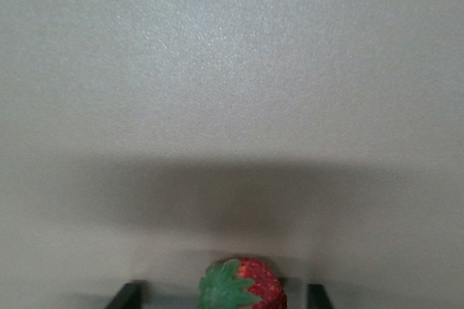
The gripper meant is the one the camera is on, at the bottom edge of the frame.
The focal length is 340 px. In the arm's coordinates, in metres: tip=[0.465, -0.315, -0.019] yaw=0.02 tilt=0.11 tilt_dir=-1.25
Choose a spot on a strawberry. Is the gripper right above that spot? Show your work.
Strawberry: pixel (242, 298)
Spot straight below the gripper: (223, 296)
Error right in the image ≈ 0.008 m
Error up in the image ≈ 0.018 m
Image right, in the arm's axes = (cos(yaw), sin(yaw)) = (cos(0.02), sin(0.02)) = (1.000, 0.020)
Image up, in the arm's axes = (-sin(yaw), cos(yaw)) = (-0.020, 1.000)
Move = error right · image right + error up · image up = 0.008 · (1.000, 0.020) + 0.018 · (-0.020, 1.000) = (0.008, 0.018) m
New position = tip + move = (0.465, -0.315) + (0.008, 0.018) = (0.473, -0.297) m
Distance to move = √(0.008² + 0.018²) = 0.01970 m
Lined up (within 0.02 m)? 0.01970 < 0.02, so yes
